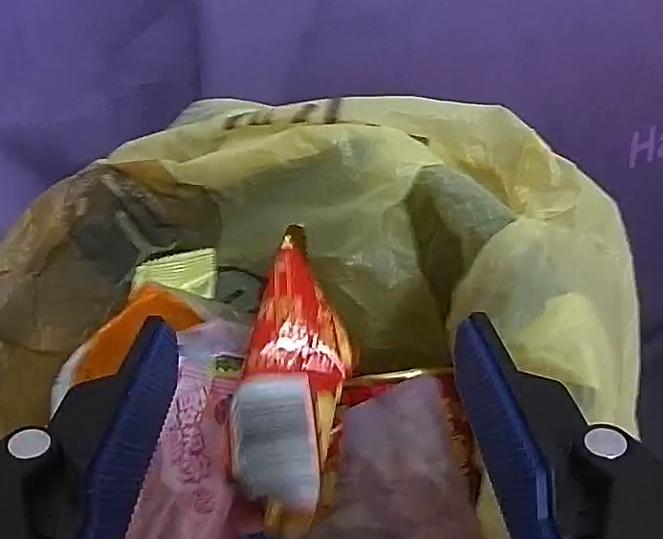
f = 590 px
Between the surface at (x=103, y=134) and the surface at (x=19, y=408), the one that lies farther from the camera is the surface at (x=103, y=134).
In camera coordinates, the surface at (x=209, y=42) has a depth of 22.8 centimetres.
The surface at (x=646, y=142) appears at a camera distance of 32.3 centimetres.
